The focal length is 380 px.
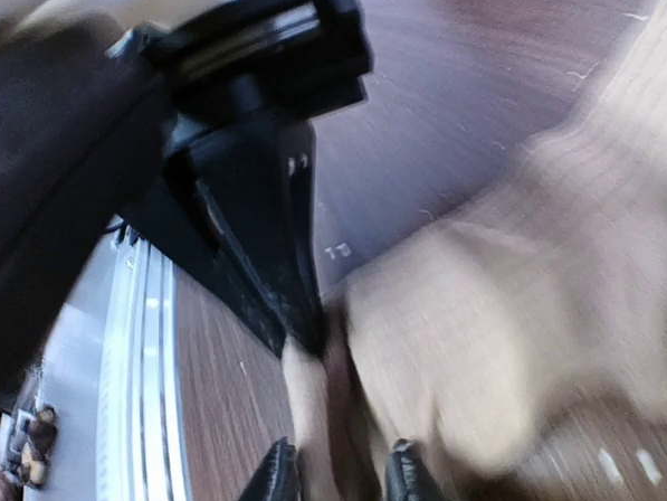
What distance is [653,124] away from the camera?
8.2cm

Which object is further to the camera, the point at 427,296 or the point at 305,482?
the point at 427,296

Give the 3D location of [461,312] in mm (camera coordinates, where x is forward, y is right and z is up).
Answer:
(100, 36, -17)

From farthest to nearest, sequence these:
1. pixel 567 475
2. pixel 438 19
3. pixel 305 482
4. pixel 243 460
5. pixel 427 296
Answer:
pixel 438 19, pixel 243 460, pixel 427 296, pixel 305 482, pixel 567 475

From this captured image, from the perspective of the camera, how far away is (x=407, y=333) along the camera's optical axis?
0.108 metres

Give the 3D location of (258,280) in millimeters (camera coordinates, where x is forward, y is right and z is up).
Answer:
(103, -21, -8)

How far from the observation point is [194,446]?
15.9 centimetres

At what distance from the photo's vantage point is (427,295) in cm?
11.0

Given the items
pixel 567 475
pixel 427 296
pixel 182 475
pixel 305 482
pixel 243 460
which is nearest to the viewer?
pixel 567 475

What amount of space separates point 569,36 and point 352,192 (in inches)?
4.66

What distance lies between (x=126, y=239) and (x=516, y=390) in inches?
17.37

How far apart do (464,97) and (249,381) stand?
0.151 meters

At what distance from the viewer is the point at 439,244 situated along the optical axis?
117 mm

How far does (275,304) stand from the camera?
0.107m

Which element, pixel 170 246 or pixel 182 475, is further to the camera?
pixel 182 475

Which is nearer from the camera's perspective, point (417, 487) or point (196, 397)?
point (417, 487)

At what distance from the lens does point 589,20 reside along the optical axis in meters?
0.113

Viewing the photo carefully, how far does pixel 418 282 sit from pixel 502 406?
0.152 ft

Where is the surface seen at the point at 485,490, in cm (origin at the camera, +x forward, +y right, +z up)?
(7.6, 3.8, -5.9)

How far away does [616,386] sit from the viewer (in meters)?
0.067

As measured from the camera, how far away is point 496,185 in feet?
0.380

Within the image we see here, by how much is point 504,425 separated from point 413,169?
0.100 m

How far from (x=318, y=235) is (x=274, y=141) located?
0.288 ft
